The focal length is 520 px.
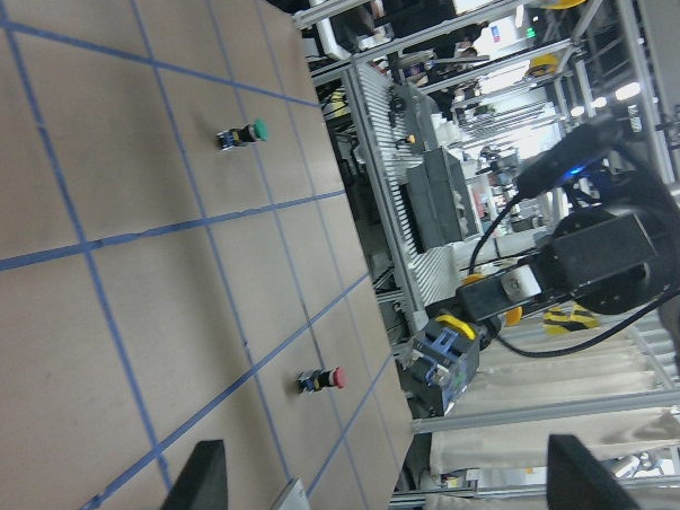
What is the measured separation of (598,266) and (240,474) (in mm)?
592

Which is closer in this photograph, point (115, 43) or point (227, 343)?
point (115, 43)

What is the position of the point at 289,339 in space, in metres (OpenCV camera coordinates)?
(-0.092, 0.152, 0.945)

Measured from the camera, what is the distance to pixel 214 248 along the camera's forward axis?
0.791m

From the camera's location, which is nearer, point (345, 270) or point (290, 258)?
point (290, 258)

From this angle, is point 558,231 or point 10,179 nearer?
point 558,231

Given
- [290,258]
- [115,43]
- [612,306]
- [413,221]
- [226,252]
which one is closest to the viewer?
[612,306]

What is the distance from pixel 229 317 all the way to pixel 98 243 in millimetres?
254

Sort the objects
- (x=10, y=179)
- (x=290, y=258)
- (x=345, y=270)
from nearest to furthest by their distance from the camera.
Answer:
(x=10, y=179), (x=290, y=258), (x=345, y=270)

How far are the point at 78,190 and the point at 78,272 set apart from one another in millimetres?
93

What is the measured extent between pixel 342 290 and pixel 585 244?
970mm

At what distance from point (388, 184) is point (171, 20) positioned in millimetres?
1281

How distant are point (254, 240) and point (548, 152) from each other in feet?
2.012

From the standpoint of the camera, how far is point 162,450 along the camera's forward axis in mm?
597

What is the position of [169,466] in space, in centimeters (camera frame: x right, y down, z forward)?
(-19.7, 24.4, 60.3)

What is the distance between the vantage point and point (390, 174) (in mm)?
2075

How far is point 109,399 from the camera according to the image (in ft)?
1.789

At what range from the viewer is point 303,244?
43.62 inches

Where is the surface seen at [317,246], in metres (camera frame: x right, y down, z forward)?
(-0.051, -0.019, 1.172)

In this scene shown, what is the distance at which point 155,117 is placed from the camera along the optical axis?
72.6cm

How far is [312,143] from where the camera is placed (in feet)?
4.264

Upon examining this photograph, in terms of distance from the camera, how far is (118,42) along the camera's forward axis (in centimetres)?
68.8

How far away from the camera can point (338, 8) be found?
1360 mm
